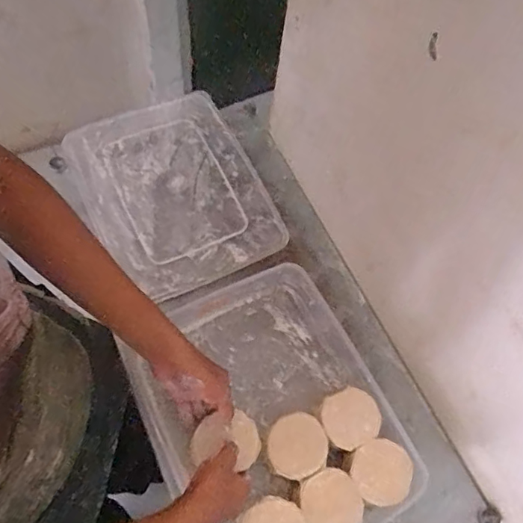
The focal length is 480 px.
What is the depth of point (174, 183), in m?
0.81
